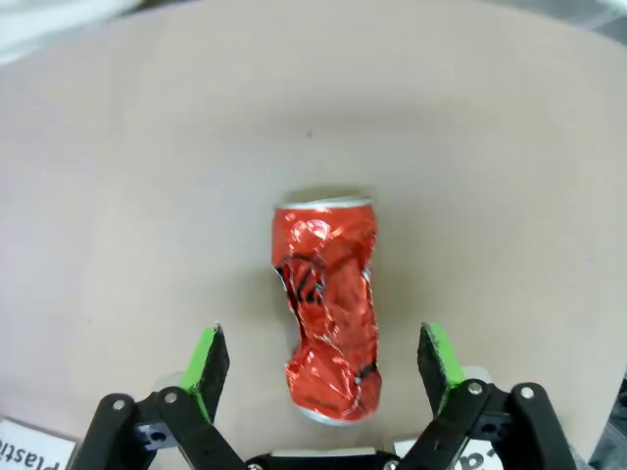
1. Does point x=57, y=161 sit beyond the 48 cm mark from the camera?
no
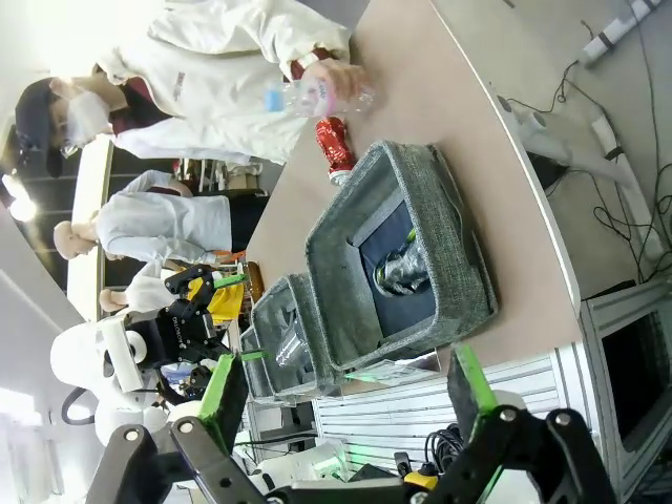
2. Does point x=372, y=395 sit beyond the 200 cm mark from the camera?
no
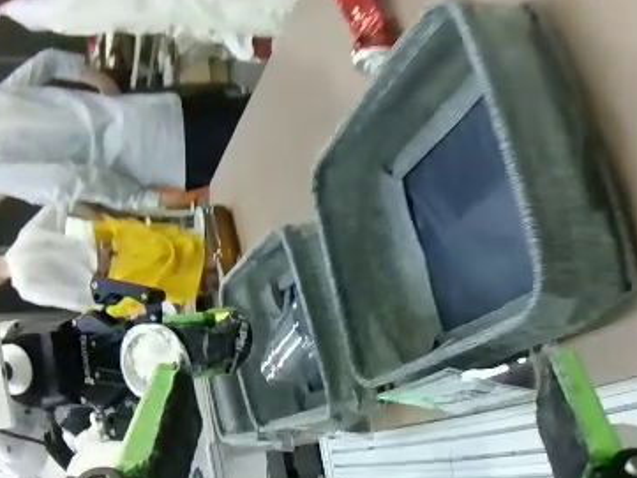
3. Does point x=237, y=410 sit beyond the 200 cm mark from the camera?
no
